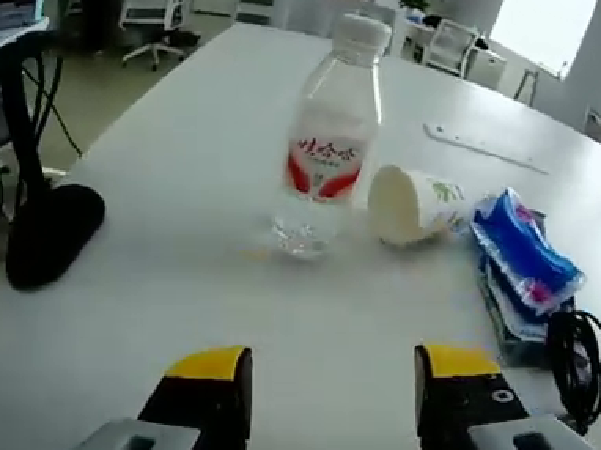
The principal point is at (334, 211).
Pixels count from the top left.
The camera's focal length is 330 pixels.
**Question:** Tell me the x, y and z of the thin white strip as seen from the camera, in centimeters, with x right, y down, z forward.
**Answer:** (27.3, -9.2, 54.8)

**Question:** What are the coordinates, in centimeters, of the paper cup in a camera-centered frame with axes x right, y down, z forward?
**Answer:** (6.6, 0.3, 25.6)

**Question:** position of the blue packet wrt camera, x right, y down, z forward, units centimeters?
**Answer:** (18.8, 4.7, 28.5)

